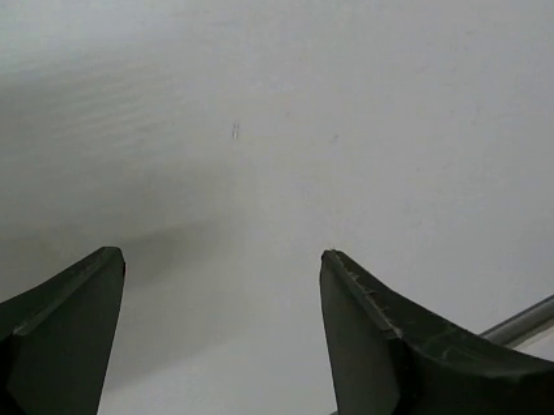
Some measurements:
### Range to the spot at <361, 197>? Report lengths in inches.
10.6 in

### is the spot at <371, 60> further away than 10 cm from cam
yes

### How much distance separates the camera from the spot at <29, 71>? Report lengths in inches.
6.5 in

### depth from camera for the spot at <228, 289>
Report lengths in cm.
24.7 cm

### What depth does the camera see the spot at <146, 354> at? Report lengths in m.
0.237 m

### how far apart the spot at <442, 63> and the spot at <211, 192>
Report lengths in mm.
135 mm

